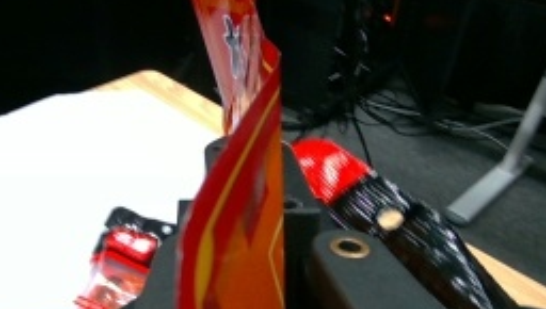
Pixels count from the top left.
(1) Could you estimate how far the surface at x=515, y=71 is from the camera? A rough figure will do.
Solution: Approx. 200 centimetres
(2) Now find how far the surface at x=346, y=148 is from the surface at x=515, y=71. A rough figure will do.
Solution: Approx. 78 centimetres
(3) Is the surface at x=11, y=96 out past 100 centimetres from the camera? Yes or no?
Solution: Yes
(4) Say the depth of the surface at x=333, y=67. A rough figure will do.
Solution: Approx. 181 centimetres
